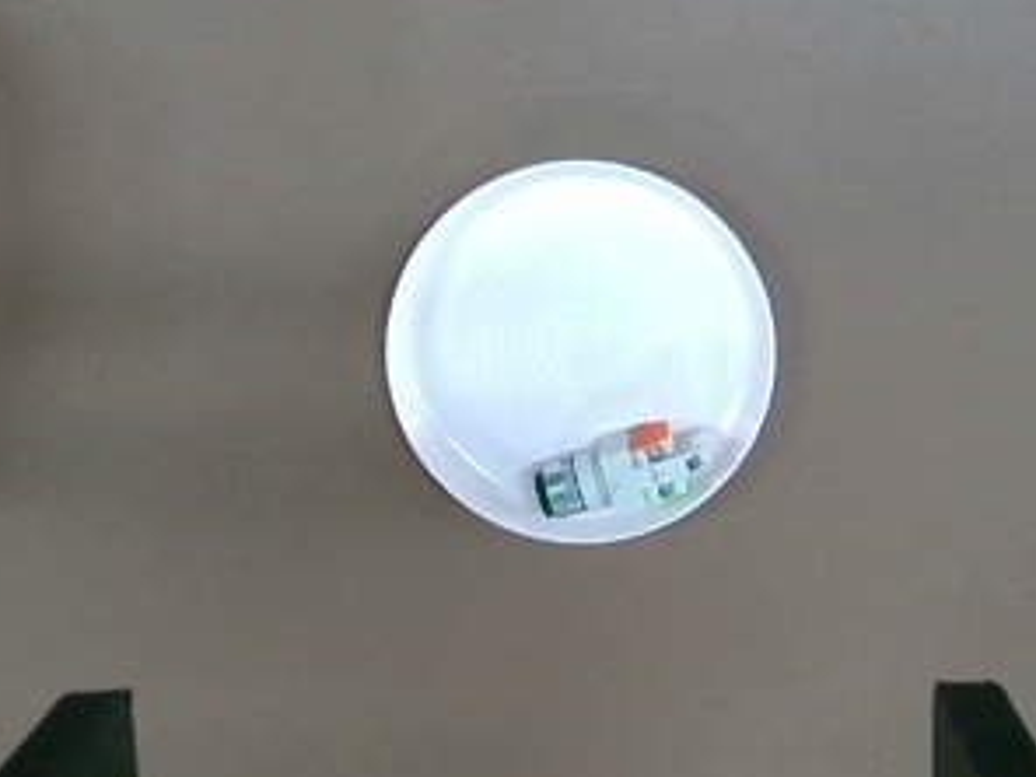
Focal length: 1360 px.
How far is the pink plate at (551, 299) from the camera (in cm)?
64.7
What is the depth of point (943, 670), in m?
0.675
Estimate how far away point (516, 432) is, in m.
0.661
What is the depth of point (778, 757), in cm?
68.1
